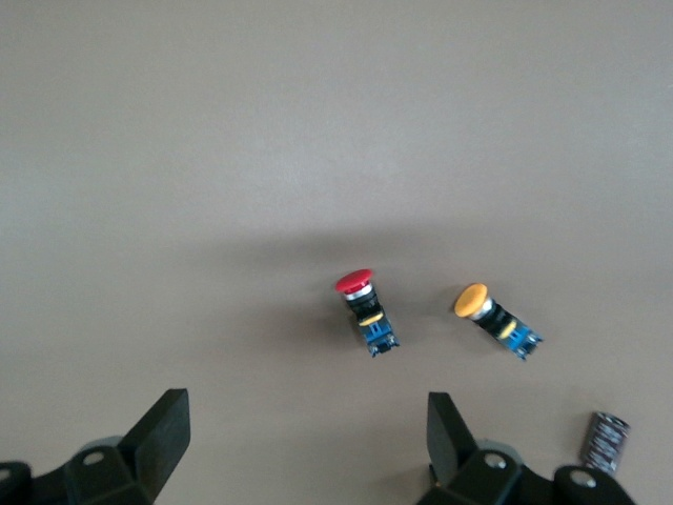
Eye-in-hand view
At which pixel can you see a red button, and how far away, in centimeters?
x=363, y=306, 38.6 centimeters
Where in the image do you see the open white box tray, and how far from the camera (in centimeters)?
I don't see an open white box tray.
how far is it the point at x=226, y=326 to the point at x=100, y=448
~30.5 centimeters
